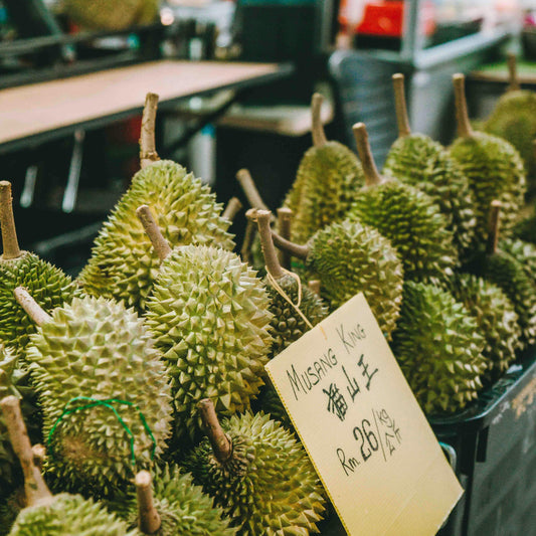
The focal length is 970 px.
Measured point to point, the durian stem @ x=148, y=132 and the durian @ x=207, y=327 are 0.3 meters apart.
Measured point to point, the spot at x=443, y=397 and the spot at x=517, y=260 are 0.4 meters apart.
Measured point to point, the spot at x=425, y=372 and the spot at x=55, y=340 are 0.5 meters apart.
